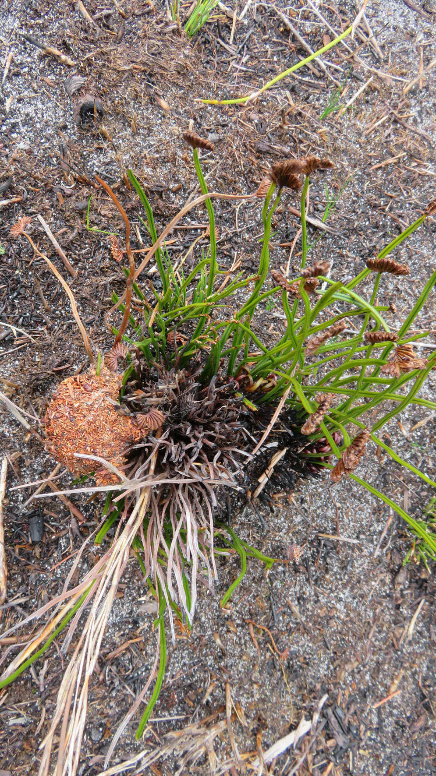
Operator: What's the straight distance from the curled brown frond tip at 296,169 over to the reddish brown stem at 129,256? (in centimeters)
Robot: 4.9
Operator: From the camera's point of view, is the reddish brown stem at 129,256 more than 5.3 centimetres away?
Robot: yes
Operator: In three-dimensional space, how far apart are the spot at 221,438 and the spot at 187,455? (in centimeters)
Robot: 1.6
